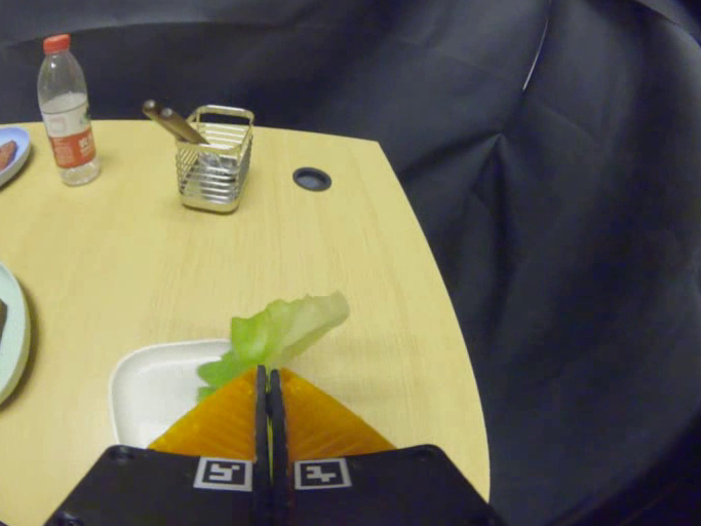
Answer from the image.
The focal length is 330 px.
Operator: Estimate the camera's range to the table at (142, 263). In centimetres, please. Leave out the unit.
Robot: 29.0
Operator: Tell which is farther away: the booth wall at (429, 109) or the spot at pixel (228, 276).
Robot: booth wall at (429, 109)
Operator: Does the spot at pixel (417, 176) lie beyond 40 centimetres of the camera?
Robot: Yes
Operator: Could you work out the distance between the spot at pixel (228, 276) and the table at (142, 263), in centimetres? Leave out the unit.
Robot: 9.3
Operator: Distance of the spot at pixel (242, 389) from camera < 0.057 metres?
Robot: No
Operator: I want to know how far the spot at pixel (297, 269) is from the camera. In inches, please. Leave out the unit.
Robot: 13.8
